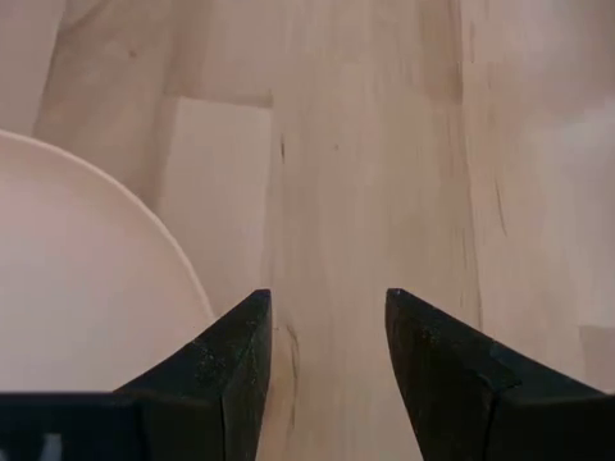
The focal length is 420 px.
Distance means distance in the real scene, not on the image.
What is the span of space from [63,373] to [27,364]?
11 millimetres

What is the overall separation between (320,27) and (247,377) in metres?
0.18

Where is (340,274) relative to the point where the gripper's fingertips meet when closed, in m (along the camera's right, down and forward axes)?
(0.005, -0.001, 0.058)

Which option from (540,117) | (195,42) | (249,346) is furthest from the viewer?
(540,117)

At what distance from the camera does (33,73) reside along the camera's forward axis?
164mm

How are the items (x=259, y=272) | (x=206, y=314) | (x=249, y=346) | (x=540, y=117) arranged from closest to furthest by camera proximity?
(x=249, y=346) → (x=206, y=314) → (x=259, y=272) → (x=540, y=117)

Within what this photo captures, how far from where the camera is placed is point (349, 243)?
17.2 cm

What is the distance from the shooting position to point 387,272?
173 mm

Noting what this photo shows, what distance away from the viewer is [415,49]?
0.21 meters

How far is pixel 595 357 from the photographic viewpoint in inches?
7.18

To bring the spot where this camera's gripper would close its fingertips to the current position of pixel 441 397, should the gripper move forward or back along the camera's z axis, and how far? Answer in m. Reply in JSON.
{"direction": "back", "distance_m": 0.035}

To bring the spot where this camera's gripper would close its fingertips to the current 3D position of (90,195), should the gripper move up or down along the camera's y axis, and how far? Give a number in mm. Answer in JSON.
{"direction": "up", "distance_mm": 32}

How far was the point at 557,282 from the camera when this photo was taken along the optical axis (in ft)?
0.62

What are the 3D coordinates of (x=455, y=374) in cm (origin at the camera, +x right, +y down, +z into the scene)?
(2.4, 2.4, 6.8)

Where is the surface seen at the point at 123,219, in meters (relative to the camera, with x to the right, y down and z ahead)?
(-0.066, -0.004, 0.147)

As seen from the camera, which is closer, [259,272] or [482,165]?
[259,272]

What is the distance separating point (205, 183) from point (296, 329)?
0.07 metres

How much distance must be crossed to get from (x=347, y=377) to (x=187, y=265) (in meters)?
0.07

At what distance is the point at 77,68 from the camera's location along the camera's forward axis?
16.9cm

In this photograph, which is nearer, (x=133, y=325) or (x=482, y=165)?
(x=133, y=325)

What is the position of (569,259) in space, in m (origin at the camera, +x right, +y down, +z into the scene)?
(0.121, 0.013, 0.194)

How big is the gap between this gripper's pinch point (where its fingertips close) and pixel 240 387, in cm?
4.5

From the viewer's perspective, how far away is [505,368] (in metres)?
0.06

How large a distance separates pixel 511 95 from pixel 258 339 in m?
0.20

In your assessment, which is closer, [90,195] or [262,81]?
[90,195]

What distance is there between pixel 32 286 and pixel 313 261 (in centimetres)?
10.0

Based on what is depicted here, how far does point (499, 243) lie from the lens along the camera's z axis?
0.617 feet
